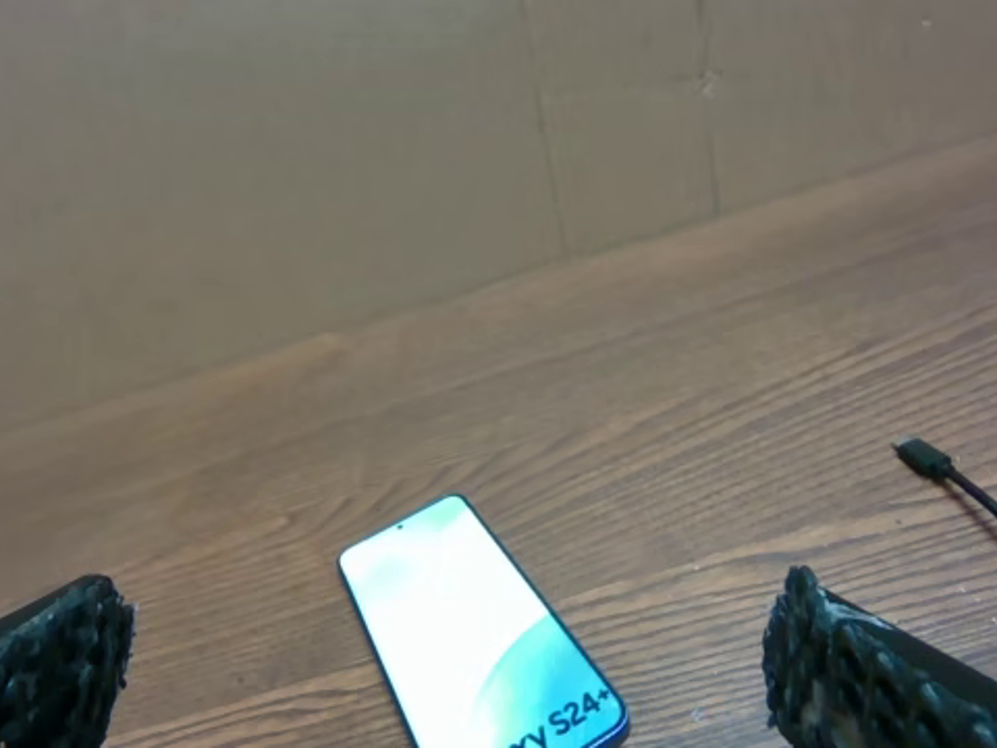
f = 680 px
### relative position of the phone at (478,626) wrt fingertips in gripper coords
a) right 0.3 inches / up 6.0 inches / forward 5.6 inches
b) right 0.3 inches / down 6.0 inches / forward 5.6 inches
b

